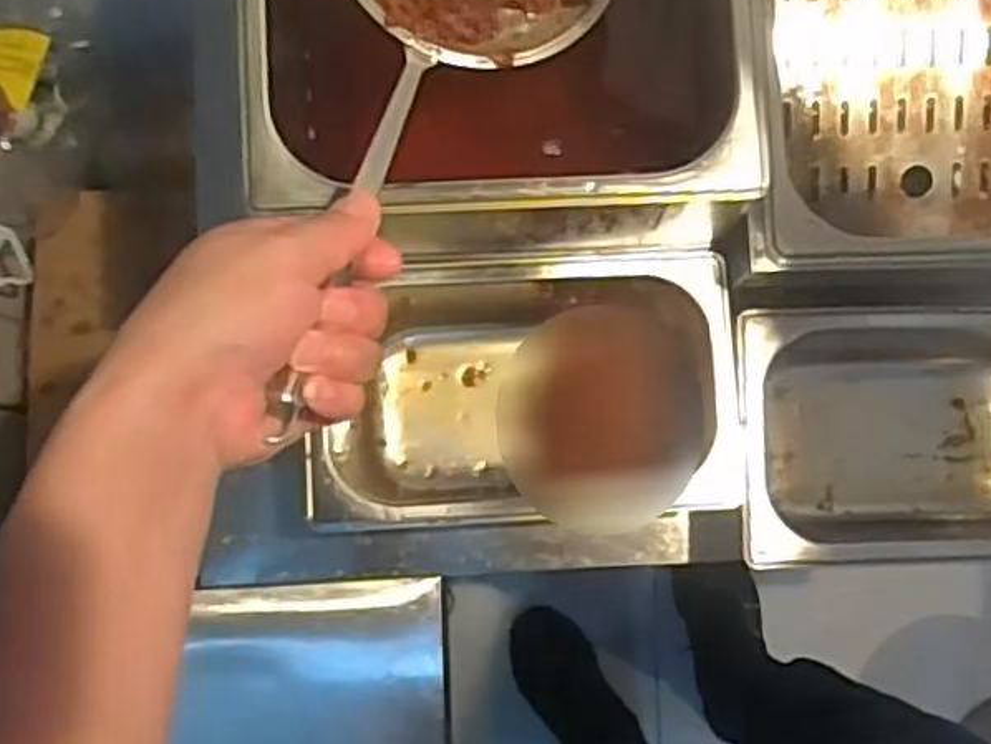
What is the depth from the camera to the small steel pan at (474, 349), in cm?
67.7
